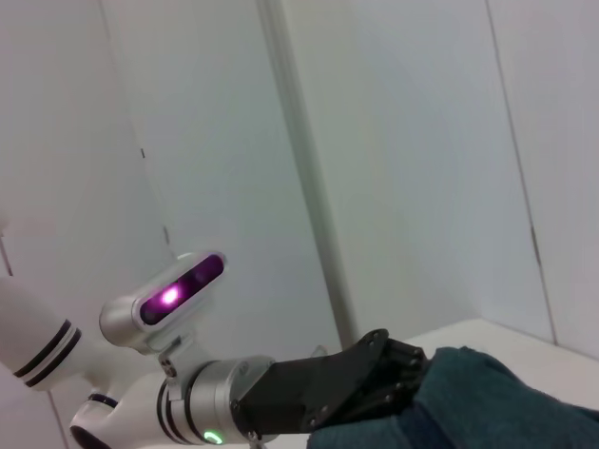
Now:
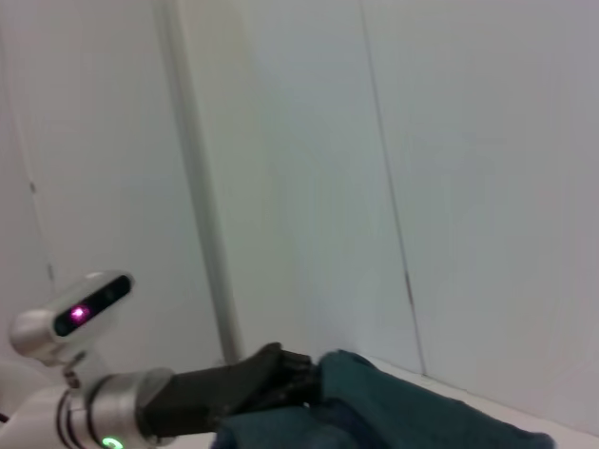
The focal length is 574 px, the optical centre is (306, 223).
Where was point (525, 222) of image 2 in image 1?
out of view
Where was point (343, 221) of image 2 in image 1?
[457, 174]
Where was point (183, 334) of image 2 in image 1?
[292, 292]
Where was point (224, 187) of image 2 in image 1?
[327, 143]
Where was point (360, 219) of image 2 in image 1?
[477, 171]
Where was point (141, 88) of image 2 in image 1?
[239, 45]
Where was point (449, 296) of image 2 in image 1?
[586, 256]
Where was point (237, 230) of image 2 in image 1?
[341, 187]
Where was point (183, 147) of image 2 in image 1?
[284, 104]
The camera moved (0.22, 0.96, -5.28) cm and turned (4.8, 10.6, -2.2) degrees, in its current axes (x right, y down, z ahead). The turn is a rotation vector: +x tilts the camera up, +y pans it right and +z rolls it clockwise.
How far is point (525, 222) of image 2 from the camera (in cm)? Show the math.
Match in image 1: out of view, so can't triangulate
Depth ≈ 60.7 cm
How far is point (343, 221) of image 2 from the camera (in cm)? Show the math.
Match in image 1: (457, 174)
Lens distortion: small
With the camera's turn undone = (457, 174) rotated by (-4.8, -10.6, 2.2) degrees = (348, 227)
Disparity in y = 227 - 221 = 6 px, too small to triangulate
Depth ≈ 91.8 cm
